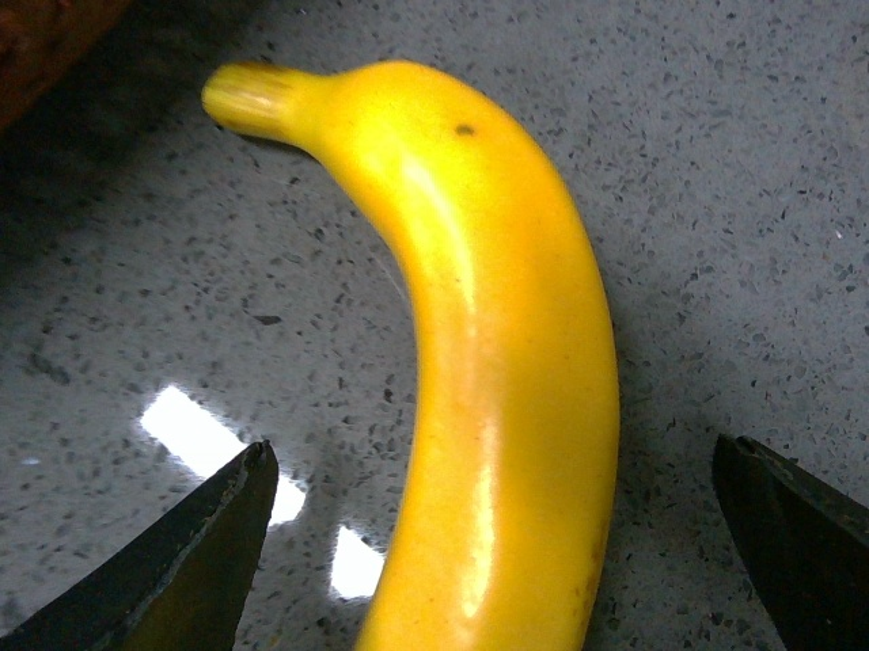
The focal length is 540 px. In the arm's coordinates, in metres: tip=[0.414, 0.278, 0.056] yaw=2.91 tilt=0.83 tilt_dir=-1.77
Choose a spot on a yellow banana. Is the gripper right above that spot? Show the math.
Yellow banana: at (475, 339)
Where the gripper would land: (477, 453)
Offset right in the picture ≈ -0.001 m
Offset up in the picture ≈ 0.017 m
Picture right, in the arm's axes = (cos(yaw), sin(yaw)) = (cos(2.91), sin(2.91)) = (-0.973, 0.230)
Picture up, in the arm's axes = (-sin(yaw), cos(yaw)) = (-0.230, -0.973)
Move = offset right × picture right + offset up × picture up = -0.001 × (-0.973, 0.230) + 0.017 × (-0.230, -0.973) = (-0.003, -0.017) m
Target = tip + move = (0.414, 0.278) + (-0.003, -0.017) = (0.411, 0.261) m
Distance to move = √((-0.003)² + (-0.017)²) = 0.017 m
Lined up (within 0.02 m)? 0.017 < 0.02, so yes
